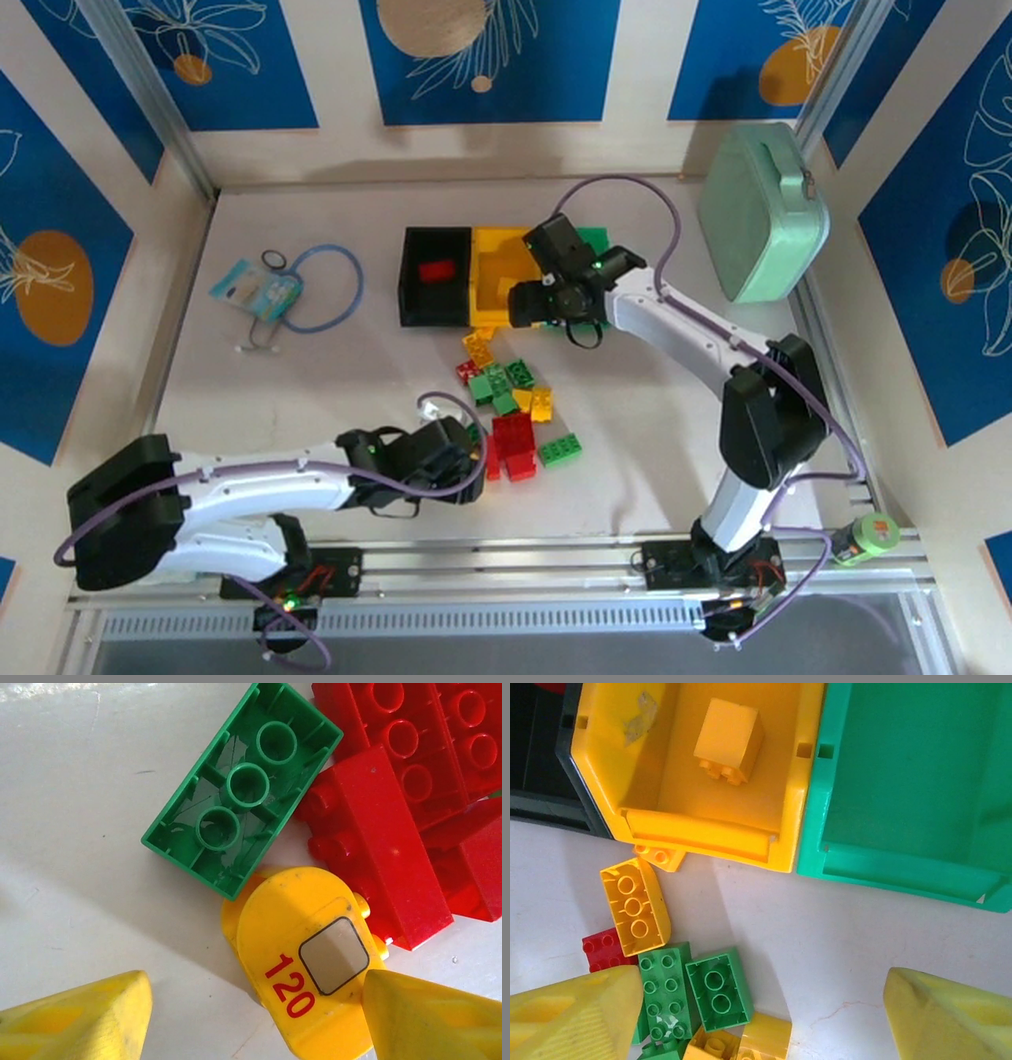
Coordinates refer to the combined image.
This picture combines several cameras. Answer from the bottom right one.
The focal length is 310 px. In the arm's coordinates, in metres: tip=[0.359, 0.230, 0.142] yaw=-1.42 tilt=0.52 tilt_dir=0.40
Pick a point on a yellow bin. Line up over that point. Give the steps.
Yellow bin: pixel (666, 777)
Where the gripper would land: (787, 924)
Gap right in the picture ≈ -0.089 m
Gap up in the picture ≈ 0.107 m
Picture right, in the arm's axes = (cos(yaw), sin(yaw)) = (cos(-1.42), sin(-1.42)) = (0.150, -0.989)
Picture up, in the arm's axes = (-sin(yaw), cos(yaw)) = (0.989, 0.150)
Move = gap right * picture right + gap up * picture up = -0.089 * (0.150, -0.989) + 0.107 * (0.989, 0.150) = (0.092, 0.104) m
Goal = tip + move = (0.359, 0.230) + (0.092, 0.104) = (0.451, 0.334) m
Distance to move = sqrt(0.092^2 + 0.104^2) = 0.139 m
Lined up to begin with (within 0.02 m)? 0.139 >= 0.02, so no
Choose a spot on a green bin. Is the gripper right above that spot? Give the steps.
Green bin: pixel (902, 777)
Where the gripper would land: (787, 924)
Gap right in the picture ≈ 0.077 m
Gap up in the picture ≈ 0.101 m
Picture right, in the arm's axes = (cos(yaw), sin(yaw)) = (cos(-1.42), sin(-1.42)) = (0.150, -0.989)
Picture up, in the arm's axes = (-sin(yaw), cos(yaw)) = (0.989, 0.150)
Move = gap right * picture right + gap up * picture up = 0.077 * (0.150, -0.989) + 0.101 * (0.989, 0.150) = (0.111, -0.061) m
Goal = tip + move = (0.359, 0.230) + (0.111, -0.061) = (0.470, 0.169) m
Distance to move = sqrt(0.111^2 + (-0.061)^2) = 0.127 m
Lined up (within 0.02 m)? 0.127 >= 0.02, so no
